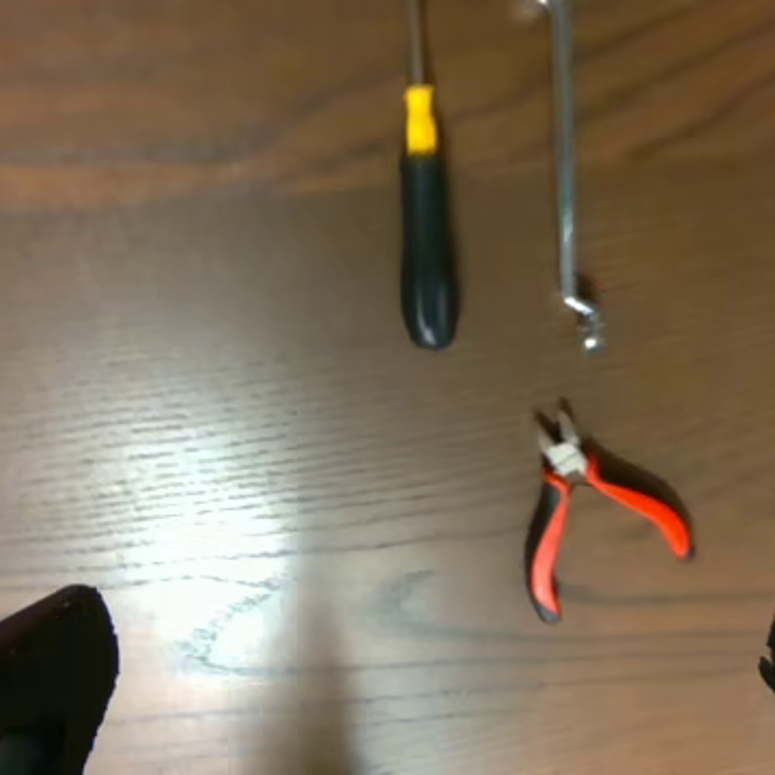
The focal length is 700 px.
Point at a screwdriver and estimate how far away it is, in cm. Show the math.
Pixel: (427, 229)
Edges: (409, 61), (435, 346)
Apparent size = √((435 - 409)² + (346 - 61)²) = 286 px
Actual size ≈ 10.8 cm
Depth = focal length · actual size / apparent size = 700 · 10.8 / 286 = 26.4 cm
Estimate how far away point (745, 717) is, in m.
0.394
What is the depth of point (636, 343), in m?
0.309
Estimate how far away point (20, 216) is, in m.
0.261
